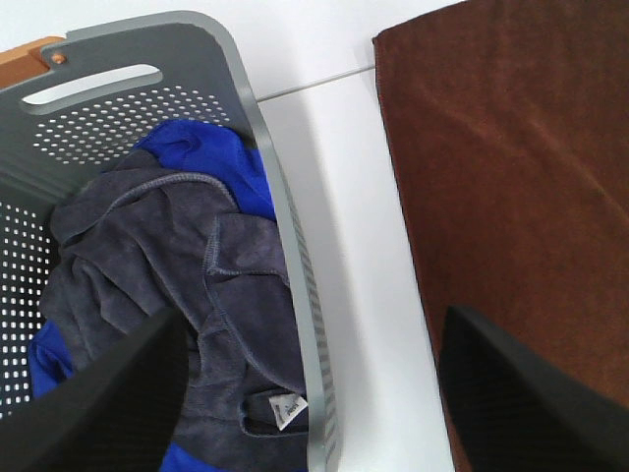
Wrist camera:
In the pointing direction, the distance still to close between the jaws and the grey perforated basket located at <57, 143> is 13.0 in.
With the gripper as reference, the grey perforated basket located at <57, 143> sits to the left.
